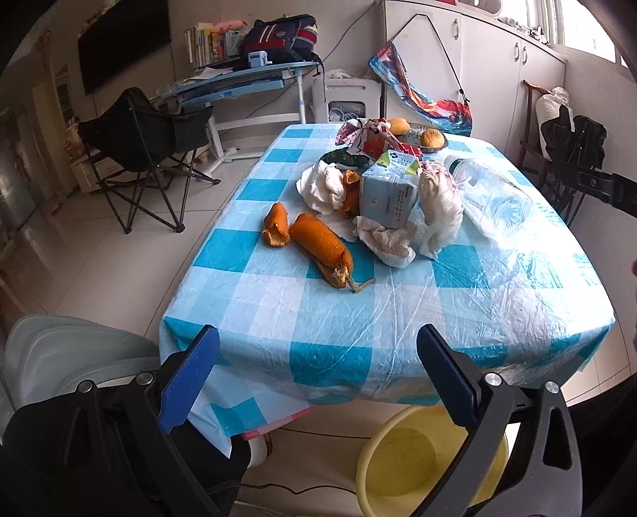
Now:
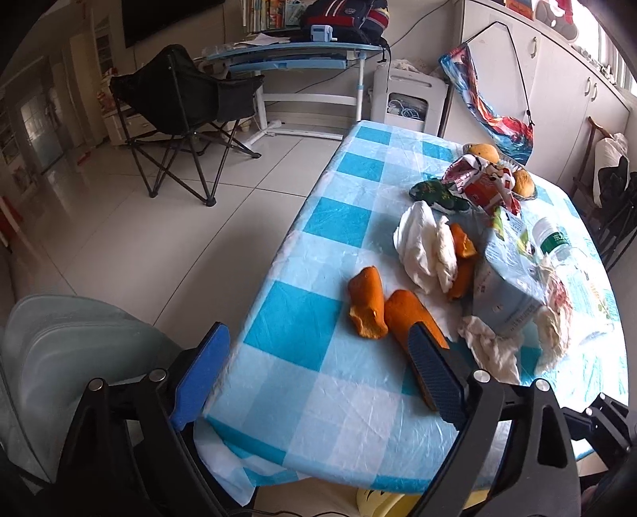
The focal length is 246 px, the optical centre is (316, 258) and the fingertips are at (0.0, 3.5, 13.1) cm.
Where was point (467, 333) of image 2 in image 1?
[359, 231]
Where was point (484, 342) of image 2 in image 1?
[374, 233]
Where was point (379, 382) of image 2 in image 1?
[288, 273]
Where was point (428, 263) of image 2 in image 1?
[320, 194]
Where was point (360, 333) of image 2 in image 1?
[270, 243]
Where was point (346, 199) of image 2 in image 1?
[269, 177]
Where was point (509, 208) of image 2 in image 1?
[399, 149]
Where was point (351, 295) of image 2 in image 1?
[265, 224]
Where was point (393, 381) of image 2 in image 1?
[299, 271]
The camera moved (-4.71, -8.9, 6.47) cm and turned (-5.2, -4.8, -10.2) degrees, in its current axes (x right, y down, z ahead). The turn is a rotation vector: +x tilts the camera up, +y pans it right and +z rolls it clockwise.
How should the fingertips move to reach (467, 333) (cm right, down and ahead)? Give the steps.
In image 1: (359, 231)
Lens distortion: too large to triangulate
Depth by eye ~ 14.6 cm
Right of the camera ~ 10.8 cm
Down from the camera ~ 5.4 cm
From the fingertips = (right, down, depth) - fingertips = (10.8, 5.4, 14.6) - (0.0, 3.5, 13.1) = (10.8, 1.9, 1.5) cm
Is that point where the fingertips would close? no
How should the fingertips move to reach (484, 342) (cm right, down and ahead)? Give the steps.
In image 1: (374, 233)
Lens distortion: too large to triangulate
Depth by eye ~ 13.6 cm
Right of the camera ~ 11.8 cm
Down from the camera ~ 5.9 cm
From the fingertips = (right, down, depth) - fingertips = (11.8, 5.9, 13.6) - (0.0, 3.5, 13.1) = (11.8, 2.4, 0.5) cm
Is that point where the fingertips would close? no
